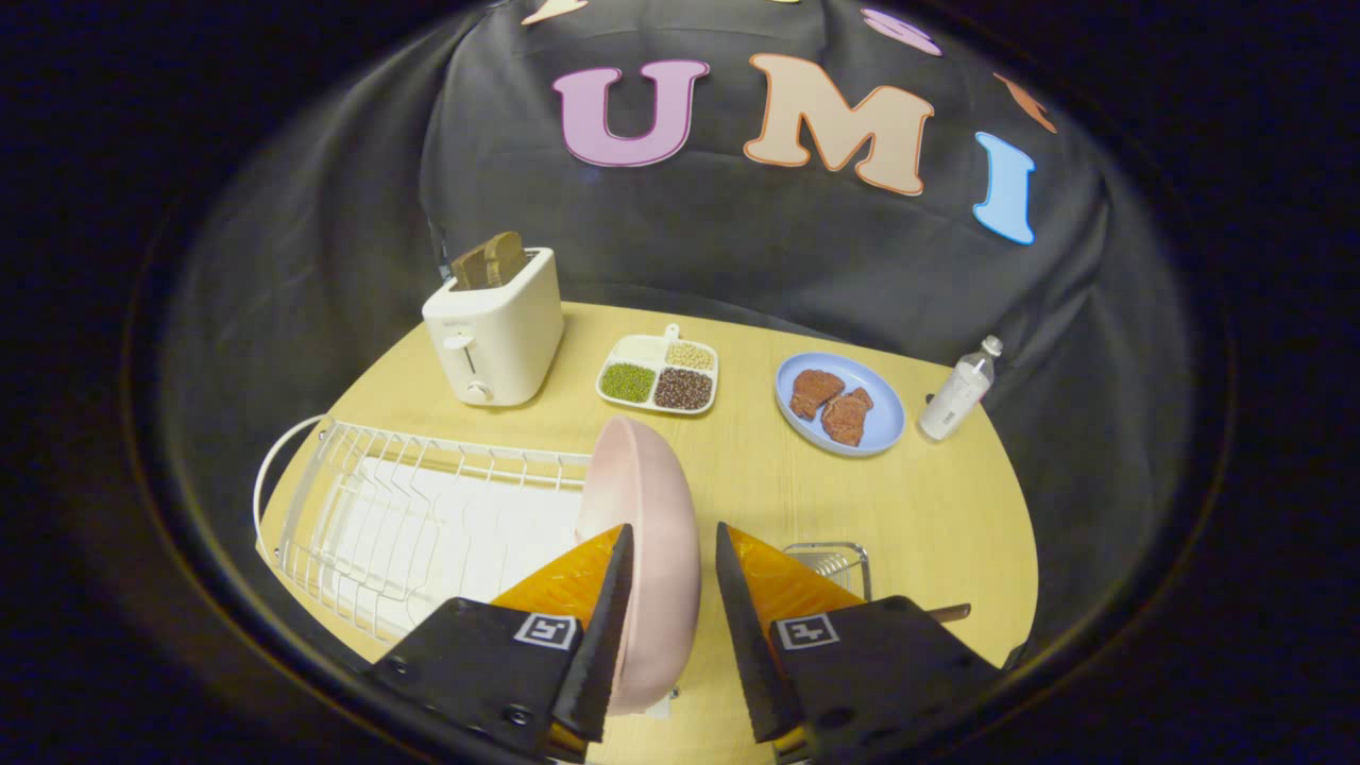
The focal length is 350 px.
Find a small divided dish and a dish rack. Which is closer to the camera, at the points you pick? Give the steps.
Small divided dish: at (659, 373), depth ≈ 47.8 cm
Dish rack: at (427, 519), depth ≈ 26.9 cm
Compare the depths: 26.9 < 47.8
Closer: dish rack
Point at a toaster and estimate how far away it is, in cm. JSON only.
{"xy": [493, 325], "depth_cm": 33.5}
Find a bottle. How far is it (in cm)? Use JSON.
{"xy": [970, 380], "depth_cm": 34.8}
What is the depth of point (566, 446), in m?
0.385
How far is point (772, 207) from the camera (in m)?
0.554
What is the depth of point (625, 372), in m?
0.473
